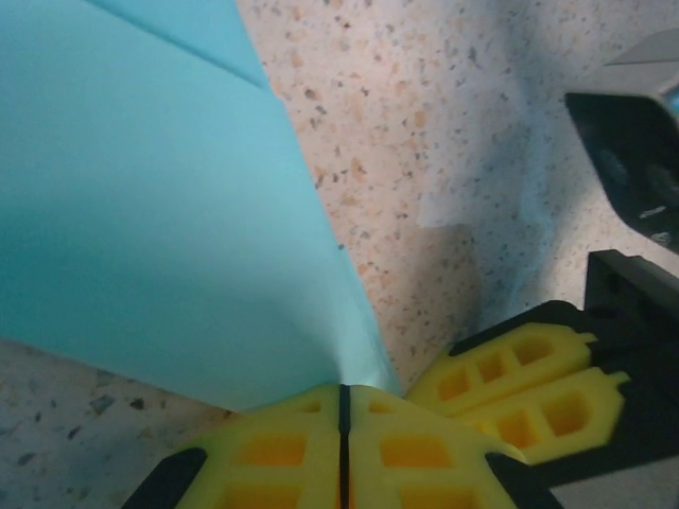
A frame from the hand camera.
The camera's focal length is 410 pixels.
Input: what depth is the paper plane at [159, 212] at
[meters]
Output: 0.06
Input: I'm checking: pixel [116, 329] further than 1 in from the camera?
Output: Yes.
